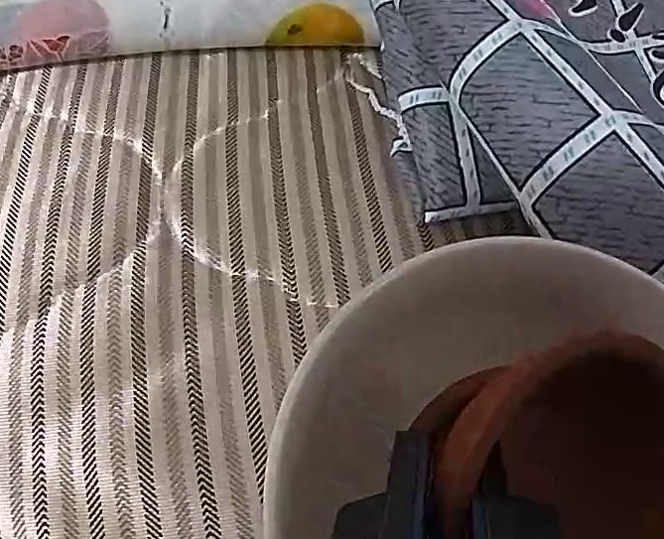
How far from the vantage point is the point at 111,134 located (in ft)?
0.707

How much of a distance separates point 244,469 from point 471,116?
4.88 inches

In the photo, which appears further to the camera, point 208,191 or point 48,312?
point 208,191

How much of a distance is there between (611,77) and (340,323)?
0.459 ft

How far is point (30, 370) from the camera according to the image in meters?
0.165

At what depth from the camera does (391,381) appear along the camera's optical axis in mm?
130

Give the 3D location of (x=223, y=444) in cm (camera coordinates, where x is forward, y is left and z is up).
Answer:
(16.3, 3.1, -4.8)

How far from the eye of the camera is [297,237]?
0.660 ft

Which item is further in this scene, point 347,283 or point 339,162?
point 339,162

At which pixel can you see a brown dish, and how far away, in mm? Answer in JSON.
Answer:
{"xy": [609, 469], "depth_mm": 118}

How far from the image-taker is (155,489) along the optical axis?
15.3cm

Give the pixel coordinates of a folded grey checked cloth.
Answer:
(631, 100)

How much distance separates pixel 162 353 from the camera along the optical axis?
0.175 metres

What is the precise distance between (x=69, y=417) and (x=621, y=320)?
15.3 cm

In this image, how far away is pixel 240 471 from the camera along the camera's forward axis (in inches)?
6.25

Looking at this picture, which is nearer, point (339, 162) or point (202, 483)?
point (202, 483)

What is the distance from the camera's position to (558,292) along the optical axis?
0.463ft

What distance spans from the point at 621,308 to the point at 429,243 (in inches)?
3.14

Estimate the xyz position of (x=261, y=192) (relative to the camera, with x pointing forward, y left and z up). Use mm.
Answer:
(209, 25, 26)

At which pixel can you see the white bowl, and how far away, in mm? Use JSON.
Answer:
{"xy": [351, 358], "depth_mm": 121}
